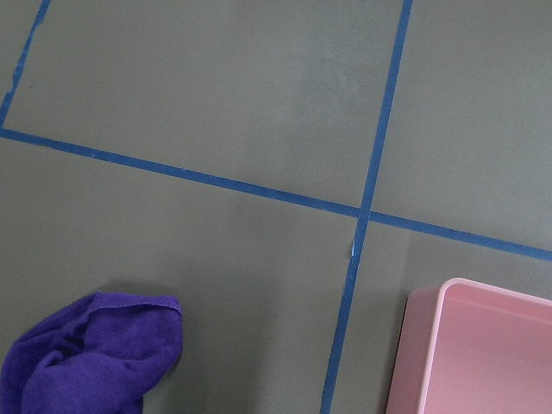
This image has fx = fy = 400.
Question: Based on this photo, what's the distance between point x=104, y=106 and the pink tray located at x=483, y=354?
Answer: 45.9 cm

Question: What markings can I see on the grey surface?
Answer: Crossing blue lines

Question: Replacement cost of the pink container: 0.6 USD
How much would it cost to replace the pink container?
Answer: 0.6 USD

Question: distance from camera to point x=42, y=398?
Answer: 32.9 cm

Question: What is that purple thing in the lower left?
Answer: A crumpled cloth

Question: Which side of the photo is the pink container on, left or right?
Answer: The pink container is on the right side.

